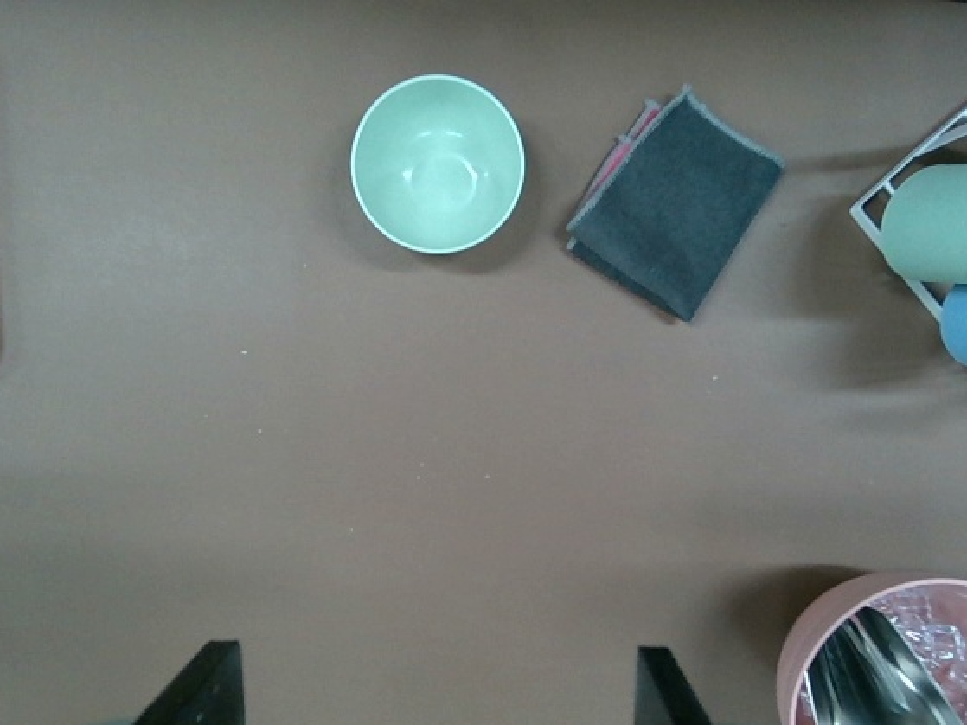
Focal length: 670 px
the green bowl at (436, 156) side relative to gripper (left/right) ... left
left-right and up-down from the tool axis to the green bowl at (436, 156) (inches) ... left by 1 / up by 8
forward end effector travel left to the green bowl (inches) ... 14
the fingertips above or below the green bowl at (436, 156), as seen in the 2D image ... below
